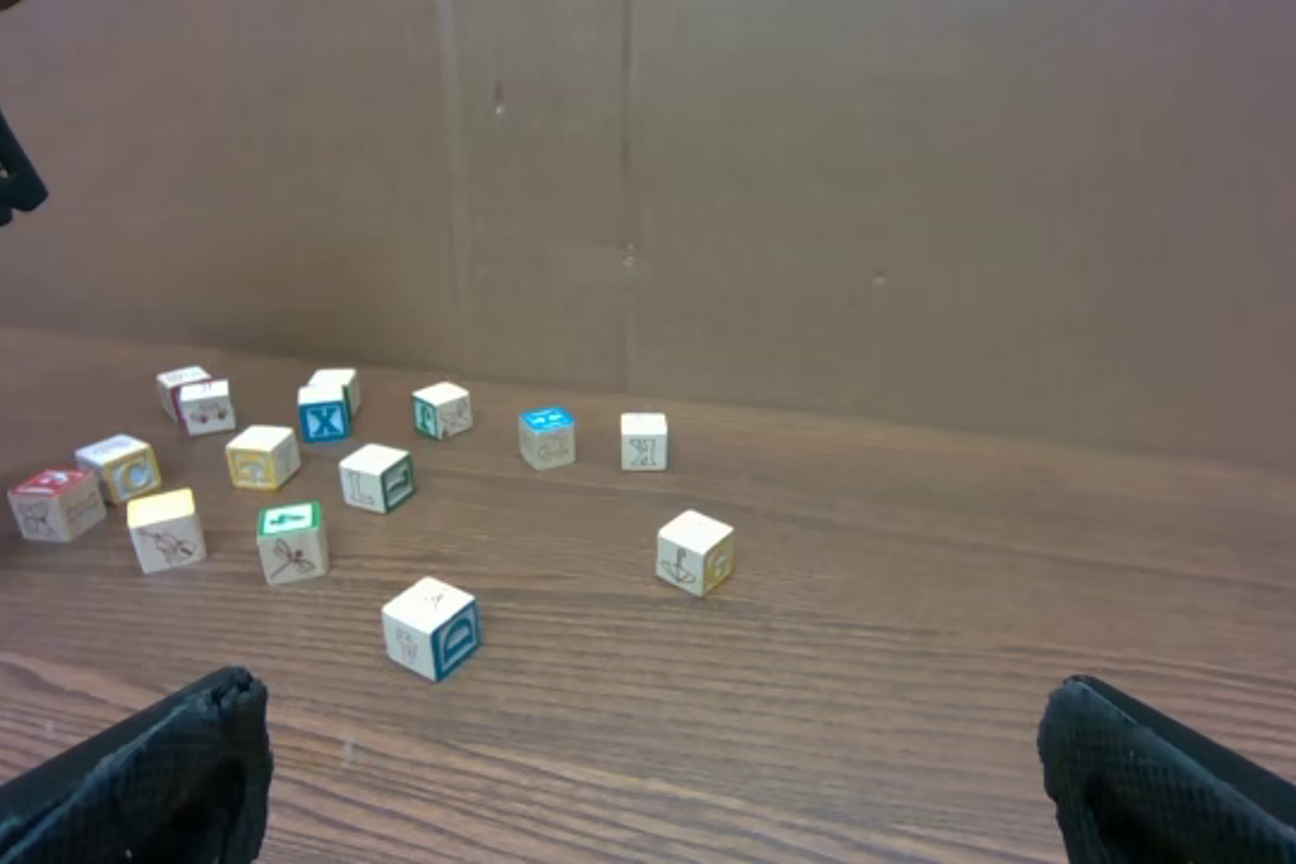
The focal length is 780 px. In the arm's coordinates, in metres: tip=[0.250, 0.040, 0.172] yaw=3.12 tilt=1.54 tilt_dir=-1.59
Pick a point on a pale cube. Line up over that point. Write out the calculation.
Pale cube: at (291, 531)
Going straight down, the gripper lands: below the image
Error right in the image ≈ -0.194 m
Error up in the image ≈ 0.265 m
Image right, in the arm's axes = (cos(yaw), sin(yaw)) = (cos(3.12), sin(3.12)) = (-1.000, 0.022)
Image up, in the arm's axes = (-sin(yaw), cos(yaw)) = (-0.022, -1.000)
Move = error right × image right + error up × image up = -0.194 × (-1.000, 0.022) + 0.265 × (-0.022, -1.000) = (0.188, -0.269) m
New position = tip + move = (0.250, 0.040) + (0.188, -0.269) = (0.438, -0.229) m
Distance to move = √(0.188² + (-0.269)²) = 0.328 m
Already lined up (within 0.02 m)? 0.328 ≥ 0.02, so no
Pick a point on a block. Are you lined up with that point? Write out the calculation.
Block: at (430, 622)
Going straight down, the gripper lands: below the image
Error right in the image ≈ -0.102 m
Error up in the image ≈ 0.198 m
Image right, in the arm's axes = (cos(yaw), sin(yaw)) = (cos(3.12), sin(3.12)) = (-1.000, 0.022)
Image up, in the arm's axes = (-sin(yaw), cos(yaw)) = (-0.022, -1.000)
Move = error right × image right + error up × image up = -0.102 × (-1.000, 0.022) + 0.198 × (-0.022, -1.000) = (0.098, -0.200) m
New position = tip + move = (0.250, 0.040) + (0.098, -0.200) = (0.348, -0.160) m
Distance to move = √(0.098² + (-0.200)²) = 0.223 m
Lined up (within 0.02 m)? 0.223 ≥ 0.02, so no
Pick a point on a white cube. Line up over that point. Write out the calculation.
White cube: at (692, 538)
Going straight down, the gripper lands: below the image
Error right in the image ≈ 0.013 m
Error up in the image ≈ 0.270 m
Image right, in the arm's axes = (cos(yaw), sin(yaw)) = (cos(3.12), sin(3.12)) = (-1.000, 0.022)
Image up, in the arm's axes = (-sin(yaw), cos(yaw)) = (-0.022, -1.000)
Move = error right × image right + error up × image up = 0.013 × (-1.000, 0.022) + 0.270 × (-0.022, -1.000) = (-0.019, -0.270) m
New position = tip + move = (0.250, 0.040) + (-0.019, -0.270) = (0.231, -0.230) m
Distance to move = √((-0.019)² + (-0.270)²) = 0.271 m
Already lined up (within 0.02 m)? 0.271 ≥ 0.02, so no
